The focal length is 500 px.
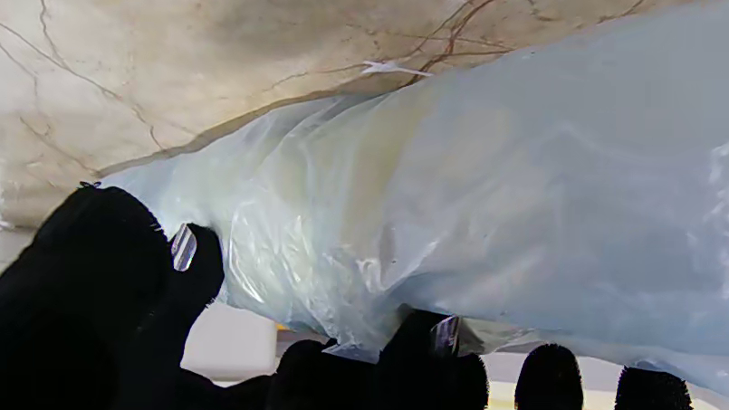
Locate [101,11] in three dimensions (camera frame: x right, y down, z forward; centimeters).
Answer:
(-7.4, -5.4, 15.7)

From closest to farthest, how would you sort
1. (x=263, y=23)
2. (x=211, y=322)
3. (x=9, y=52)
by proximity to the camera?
(x=263, y=23)
(x=9, y=52)
(x=211, y=322)

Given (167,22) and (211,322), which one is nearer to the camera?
(167,22)

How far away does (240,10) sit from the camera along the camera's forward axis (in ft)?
0.48

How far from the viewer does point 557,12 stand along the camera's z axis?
13.1 centimetres

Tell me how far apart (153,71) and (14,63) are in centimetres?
4.9

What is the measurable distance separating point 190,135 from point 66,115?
4.8 cm

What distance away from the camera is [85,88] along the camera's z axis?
204 millimetres

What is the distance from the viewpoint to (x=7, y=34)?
6.88 inches

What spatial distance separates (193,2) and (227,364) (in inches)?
16.15

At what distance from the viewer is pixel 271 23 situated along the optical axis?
0.15 metres

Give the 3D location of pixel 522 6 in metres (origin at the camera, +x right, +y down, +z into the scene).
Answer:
(0.042, -0.052, 0.131)

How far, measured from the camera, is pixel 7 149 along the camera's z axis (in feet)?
0.91

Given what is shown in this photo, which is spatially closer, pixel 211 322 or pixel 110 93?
pixel 110 93

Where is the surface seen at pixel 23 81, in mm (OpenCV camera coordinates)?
(-124, -45, 203)

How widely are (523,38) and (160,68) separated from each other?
122mm

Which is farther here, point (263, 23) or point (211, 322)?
point (211, 322)

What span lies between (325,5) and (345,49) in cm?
2.0

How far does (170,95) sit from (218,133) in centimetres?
3.3

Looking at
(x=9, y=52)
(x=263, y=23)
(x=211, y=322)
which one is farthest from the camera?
(x=211, y=322)

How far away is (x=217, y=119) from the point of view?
0.22 m

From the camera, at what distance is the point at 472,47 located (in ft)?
0.49

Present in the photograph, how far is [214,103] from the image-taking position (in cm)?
20.5
